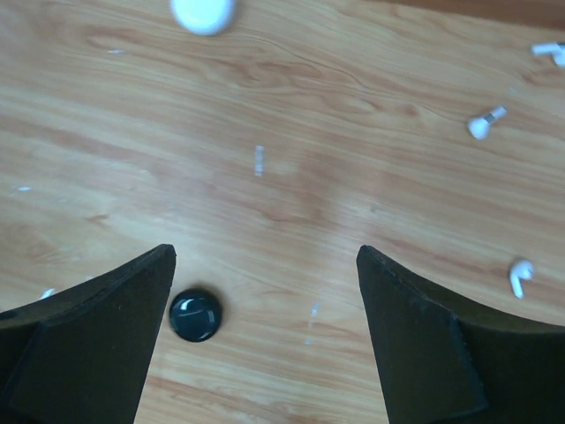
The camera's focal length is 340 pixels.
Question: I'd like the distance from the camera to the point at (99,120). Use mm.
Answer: 304 mm

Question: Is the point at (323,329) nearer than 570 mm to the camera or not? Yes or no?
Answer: yes

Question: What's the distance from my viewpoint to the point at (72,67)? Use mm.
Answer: 300 mm

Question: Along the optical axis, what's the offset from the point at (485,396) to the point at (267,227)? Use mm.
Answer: 243 mm

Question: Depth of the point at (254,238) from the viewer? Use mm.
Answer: 308 mm

